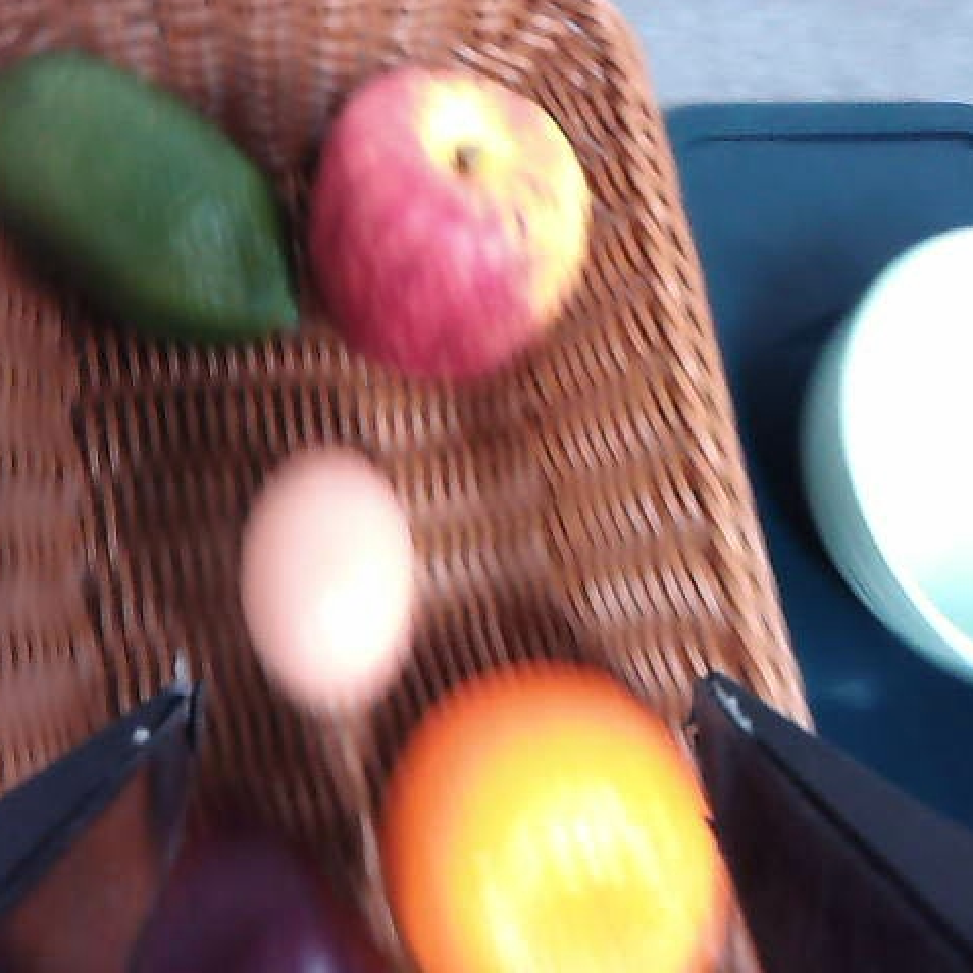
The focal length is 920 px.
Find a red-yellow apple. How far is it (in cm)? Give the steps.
Pixel: (449, 221)
Edge pixels: (400, 369), (495, 85)
Size in the image = sqrt((495 - 400)^2 + (369 - 85)^2) = 299 px
Physical size: about 7.4 cm
Depth = focal length * physical size / size in the image = 920 * 7.4 / 299 = 22.8 cm
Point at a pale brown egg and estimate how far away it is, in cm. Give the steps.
Pixel: (325, 576)
Edge pixels: (241, 585), (417, 585)
Size in the image = 417 - 241 = 176 px
Physical size: about 4.3 cm
Depth = focal length * physical size / size in the image = 920 * 4.3 / 176 = 22.5 cm
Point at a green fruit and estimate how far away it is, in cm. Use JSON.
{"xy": [135, 198], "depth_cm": 21.2}
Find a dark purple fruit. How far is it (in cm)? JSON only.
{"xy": [237, 914], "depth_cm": 18.1}
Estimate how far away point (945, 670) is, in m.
0.32
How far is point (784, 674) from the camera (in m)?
0.23
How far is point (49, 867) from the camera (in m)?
0.09
